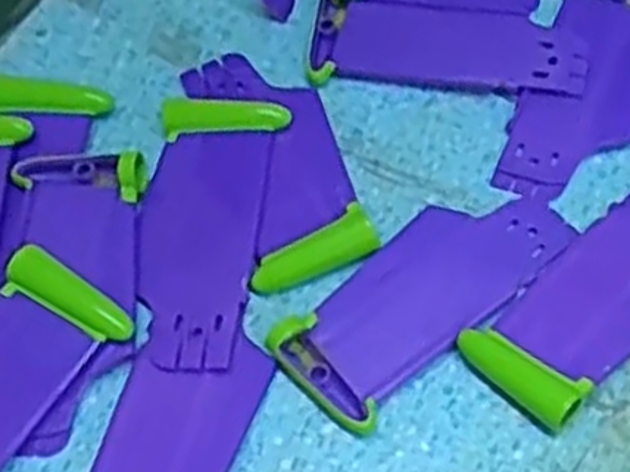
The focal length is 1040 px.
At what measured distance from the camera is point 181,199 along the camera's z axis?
319 millimetres

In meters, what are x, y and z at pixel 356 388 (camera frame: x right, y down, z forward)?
(0.011, 0.041, 0.276)

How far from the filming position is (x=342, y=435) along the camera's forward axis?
0.902 ft

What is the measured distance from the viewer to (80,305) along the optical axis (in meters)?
0.294

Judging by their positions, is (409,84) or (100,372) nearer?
(100,372)

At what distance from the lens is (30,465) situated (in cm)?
28.3

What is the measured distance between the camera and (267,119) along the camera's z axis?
12.91 inches

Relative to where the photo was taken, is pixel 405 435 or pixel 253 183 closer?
pixel 405 435

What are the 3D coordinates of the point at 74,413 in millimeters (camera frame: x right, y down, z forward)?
(-63, 48, 289)

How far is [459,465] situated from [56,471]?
4.16 inches

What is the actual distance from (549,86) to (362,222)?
0.077 m

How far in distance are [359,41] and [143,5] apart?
0.256 ft

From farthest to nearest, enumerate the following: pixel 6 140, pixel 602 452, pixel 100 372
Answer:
pixel 6 140 → pixel 100 372 → pixel 602 452

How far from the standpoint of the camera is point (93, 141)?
338 millimetres

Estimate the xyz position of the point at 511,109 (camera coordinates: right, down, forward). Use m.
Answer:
(0.062, -0.040, 0.324)

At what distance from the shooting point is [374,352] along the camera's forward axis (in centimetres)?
28.1

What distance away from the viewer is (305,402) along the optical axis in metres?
0.282

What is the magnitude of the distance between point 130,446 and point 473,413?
8.9 cm

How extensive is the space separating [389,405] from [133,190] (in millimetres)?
100

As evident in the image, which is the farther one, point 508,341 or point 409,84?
point 409,84

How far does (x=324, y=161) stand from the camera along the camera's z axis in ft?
1.043

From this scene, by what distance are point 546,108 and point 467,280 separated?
6.8 cm

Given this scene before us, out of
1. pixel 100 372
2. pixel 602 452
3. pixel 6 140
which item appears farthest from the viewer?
pixel 6 140
